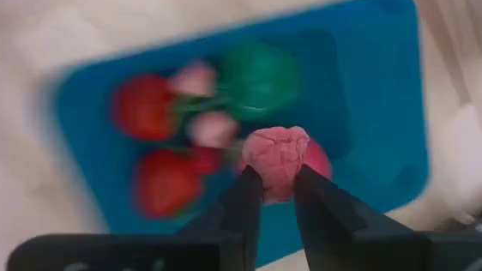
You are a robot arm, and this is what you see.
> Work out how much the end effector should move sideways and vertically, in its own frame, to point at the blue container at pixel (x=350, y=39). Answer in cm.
Right: 5.6 cm, up: 4.3 cm.
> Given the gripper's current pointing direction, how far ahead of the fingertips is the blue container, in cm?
Roughly 10.5 cm.
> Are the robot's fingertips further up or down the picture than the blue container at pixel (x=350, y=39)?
Down.
